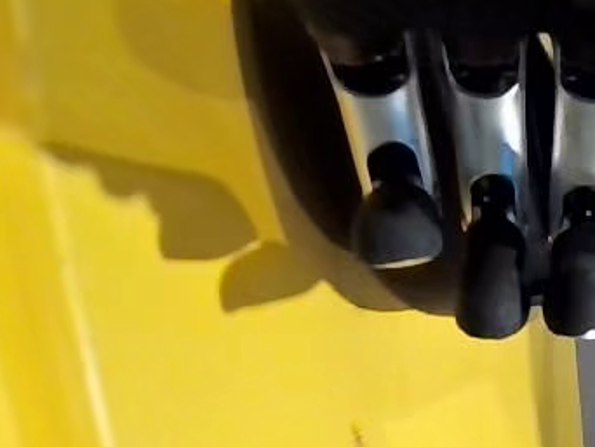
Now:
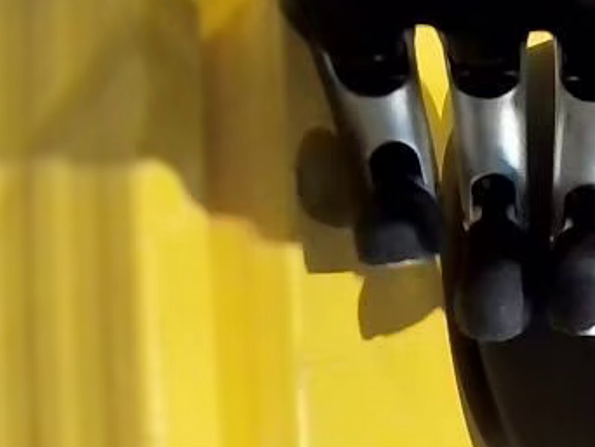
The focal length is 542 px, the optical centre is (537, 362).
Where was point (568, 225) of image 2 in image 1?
on the gripper
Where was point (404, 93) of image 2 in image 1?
on the gripper
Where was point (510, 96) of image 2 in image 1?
on the gripper
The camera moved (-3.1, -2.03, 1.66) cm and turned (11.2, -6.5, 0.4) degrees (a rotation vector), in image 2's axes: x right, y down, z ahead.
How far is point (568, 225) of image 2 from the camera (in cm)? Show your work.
Same point in image 1: it moves with the camera, so can't triangulate
Depth ≈ 11.0 cm
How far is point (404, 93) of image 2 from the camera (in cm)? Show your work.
Same point in image 1: it moves with the camera, so can't triangulate
Depth ≈ 9.6 cm
